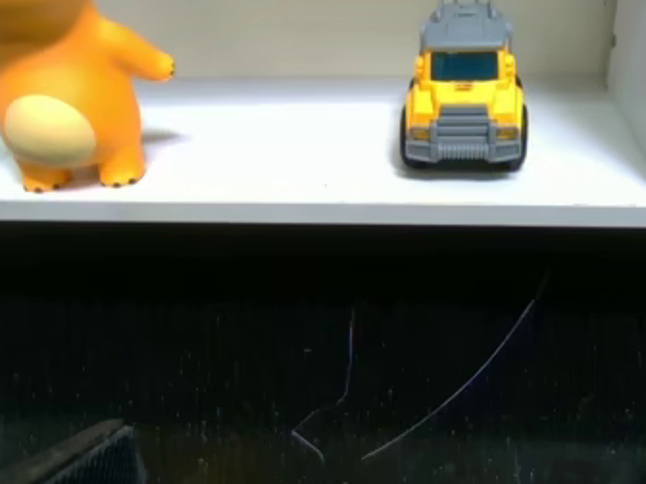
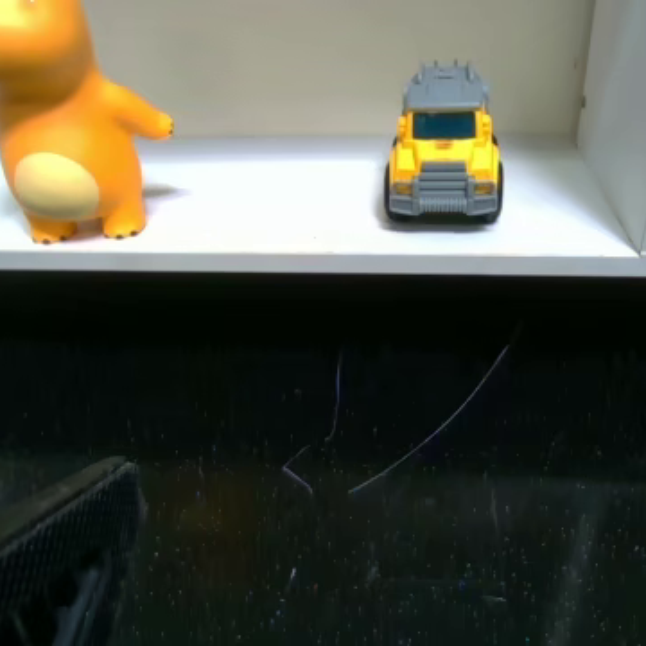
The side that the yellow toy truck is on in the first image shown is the right.
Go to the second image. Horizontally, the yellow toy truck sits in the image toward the right.
